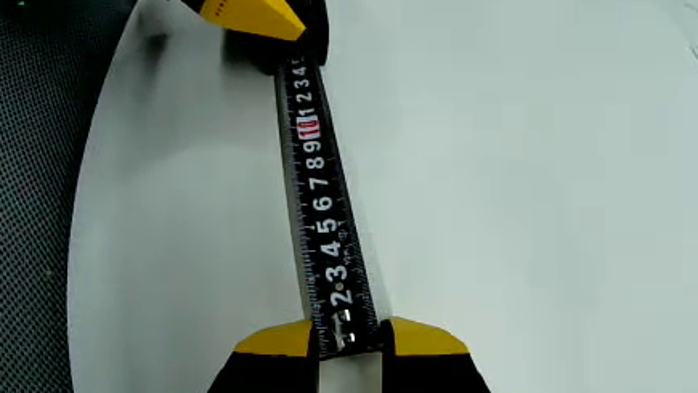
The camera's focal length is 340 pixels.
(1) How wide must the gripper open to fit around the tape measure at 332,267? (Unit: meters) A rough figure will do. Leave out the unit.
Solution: 0.02
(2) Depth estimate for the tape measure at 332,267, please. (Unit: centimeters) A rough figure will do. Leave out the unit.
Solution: 12
